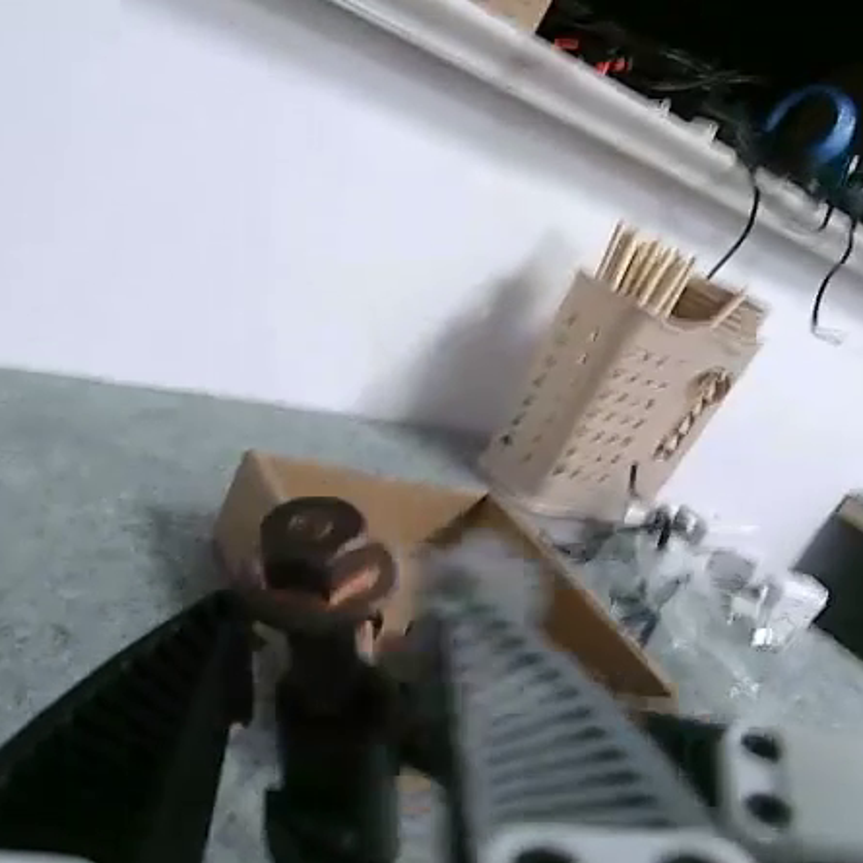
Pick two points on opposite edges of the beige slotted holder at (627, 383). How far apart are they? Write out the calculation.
Physical size ≈ 12.2 cm
Edge pixels: (538, 349), (699, 434)
Apparent size = √((699 - 538)² + (434 - 349)²) = 182 px
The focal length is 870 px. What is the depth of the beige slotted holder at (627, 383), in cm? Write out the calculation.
Distance from the camera = focal length · physical size / apparent size = 870 · 12.2 / 182 = 58.3 cm
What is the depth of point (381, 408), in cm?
64.0
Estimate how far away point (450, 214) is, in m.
0.569
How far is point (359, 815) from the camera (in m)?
0.124
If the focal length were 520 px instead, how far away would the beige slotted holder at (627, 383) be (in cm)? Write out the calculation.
Distance from the camera = focal length · physical size / apparent size = 520 · 12.2 / 182 = 34.9 cm
